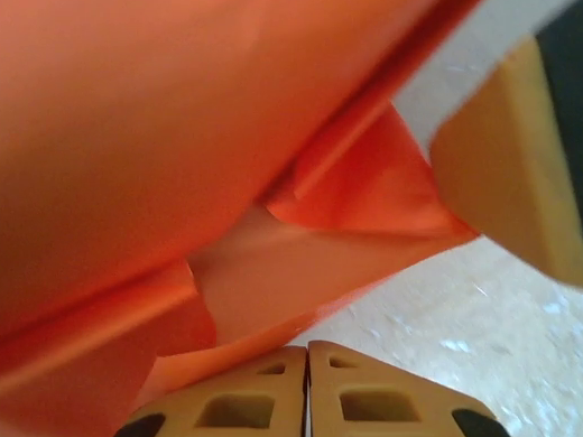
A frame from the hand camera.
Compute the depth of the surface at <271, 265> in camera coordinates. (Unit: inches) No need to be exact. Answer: It's 4 inches away.
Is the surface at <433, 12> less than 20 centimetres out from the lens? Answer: yep
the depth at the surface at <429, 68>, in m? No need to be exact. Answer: I'd estimate 0.15 metres.
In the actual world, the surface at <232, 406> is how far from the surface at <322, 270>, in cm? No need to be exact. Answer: Around 4 centimetres, point to point.
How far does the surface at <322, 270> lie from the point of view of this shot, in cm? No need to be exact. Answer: It's 10 centimetres away.
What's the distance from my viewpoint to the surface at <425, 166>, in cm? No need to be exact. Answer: Depth: 10 centimetres.
